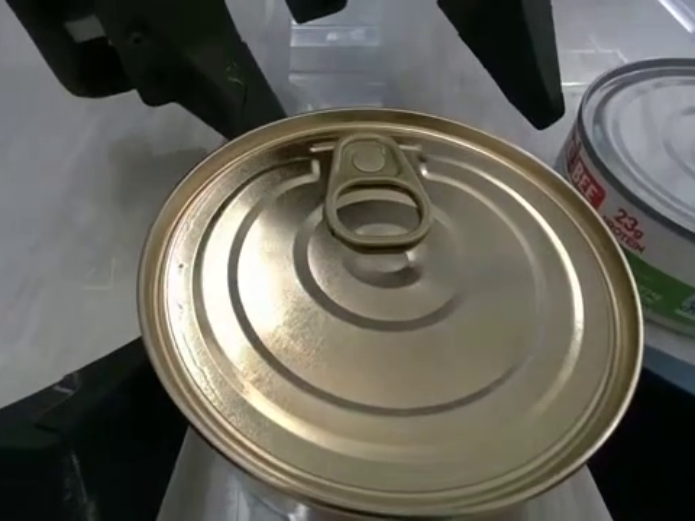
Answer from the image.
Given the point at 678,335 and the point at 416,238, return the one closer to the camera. The point at 416,238, it seems.
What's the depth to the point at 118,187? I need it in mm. About 159 mm.
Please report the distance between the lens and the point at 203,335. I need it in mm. About 73 mm from the camera.
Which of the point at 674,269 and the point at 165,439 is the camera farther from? The point at 674,269, I'd say.
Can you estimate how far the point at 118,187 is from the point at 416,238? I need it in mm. That's roughly 119 mm.
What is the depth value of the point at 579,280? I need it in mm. Estimated at 83 mm.
